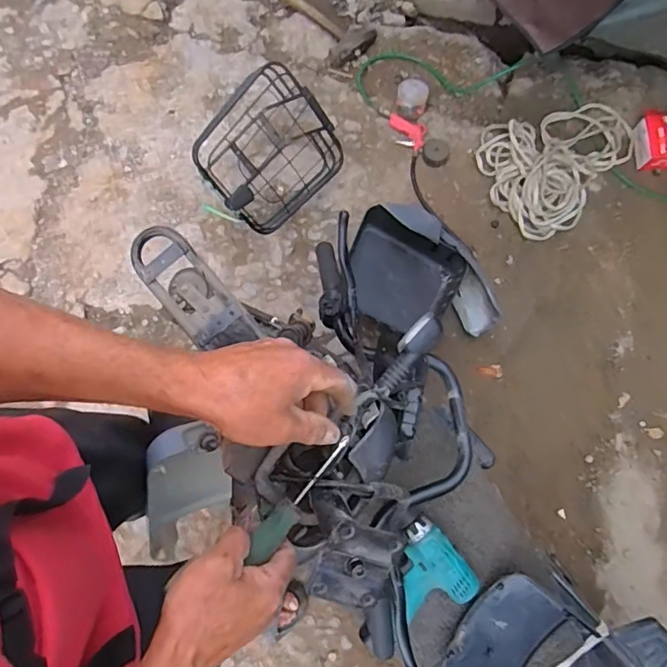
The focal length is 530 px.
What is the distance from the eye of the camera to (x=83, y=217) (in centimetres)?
145.1

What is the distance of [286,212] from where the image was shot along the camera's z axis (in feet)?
4.729

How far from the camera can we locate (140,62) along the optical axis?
5.190 ft

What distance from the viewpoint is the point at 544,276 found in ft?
4.862

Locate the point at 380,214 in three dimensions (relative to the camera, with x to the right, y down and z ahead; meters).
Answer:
(0.119, -0.303, 1.351)

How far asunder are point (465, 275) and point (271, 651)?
1026 mm

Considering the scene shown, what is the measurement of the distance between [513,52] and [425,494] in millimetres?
1678

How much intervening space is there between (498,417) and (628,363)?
0.400m

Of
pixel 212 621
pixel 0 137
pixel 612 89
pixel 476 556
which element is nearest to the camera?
pixel 212 621

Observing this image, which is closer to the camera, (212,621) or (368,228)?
(212,621)

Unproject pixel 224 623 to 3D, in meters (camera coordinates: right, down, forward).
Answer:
(-0.080, 0.211, 0.385)

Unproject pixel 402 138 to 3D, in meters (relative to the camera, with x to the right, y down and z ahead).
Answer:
(0.199, -0.566, 1.540)

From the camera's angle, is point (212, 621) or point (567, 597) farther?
point (567, 597)

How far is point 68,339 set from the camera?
339 mm

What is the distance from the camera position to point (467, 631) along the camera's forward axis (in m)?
0.841

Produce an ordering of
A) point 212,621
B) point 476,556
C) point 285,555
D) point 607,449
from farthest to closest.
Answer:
point 607,449 → point 476,556 → point 285,555 → point 212,621

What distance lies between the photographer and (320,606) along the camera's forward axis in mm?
1258

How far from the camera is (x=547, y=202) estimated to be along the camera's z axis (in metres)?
1.490

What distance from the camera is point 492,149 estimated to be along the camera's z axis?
60.37 inches

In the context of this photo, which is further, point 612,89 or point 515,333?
point 612,89

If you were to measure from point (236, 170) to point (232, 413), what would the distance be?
1225 millimetres

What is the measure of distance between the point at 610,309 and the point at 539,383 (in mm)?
305

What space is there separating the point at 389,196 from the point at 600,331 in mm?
690
